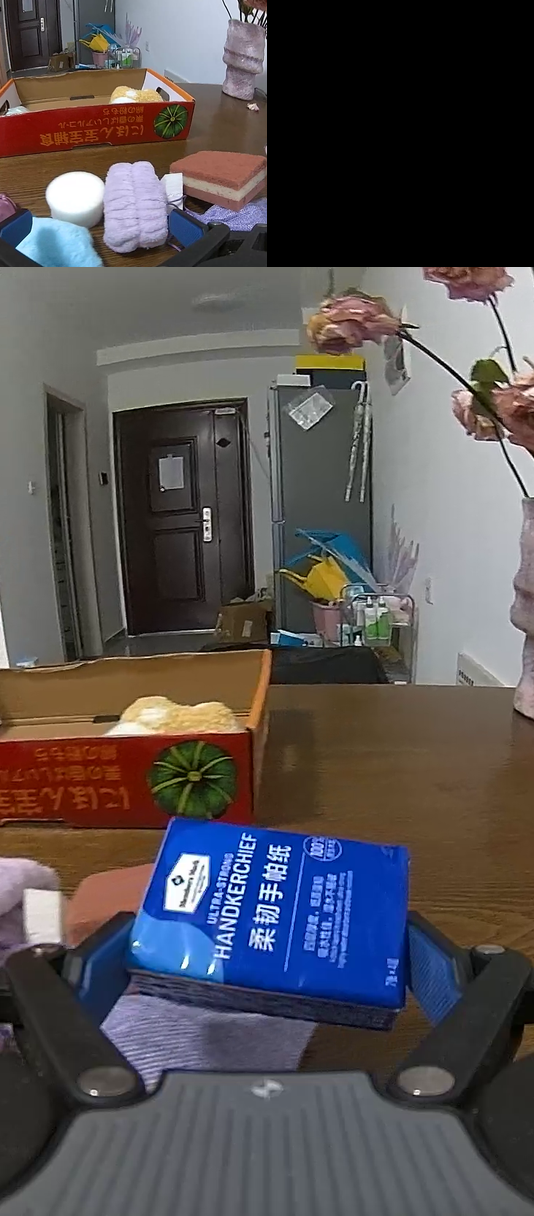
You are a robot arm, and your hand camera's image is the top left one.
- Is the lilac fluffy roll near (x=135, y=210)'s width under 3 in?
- yes
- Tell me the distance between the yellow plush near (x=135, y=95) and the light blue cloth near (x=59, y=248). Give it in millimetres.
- 293 mm
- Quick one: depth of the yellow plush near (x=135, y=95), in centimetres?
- 36.4 cm
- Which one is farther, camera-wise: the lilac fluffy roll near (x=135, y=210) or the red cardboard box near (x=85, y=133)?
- the red cardboard box
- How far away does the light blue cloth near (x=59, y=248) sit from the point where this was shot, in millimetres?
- 153 mm
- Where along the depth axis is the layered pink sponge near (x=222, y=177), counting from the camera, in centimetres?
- 17.3 cm
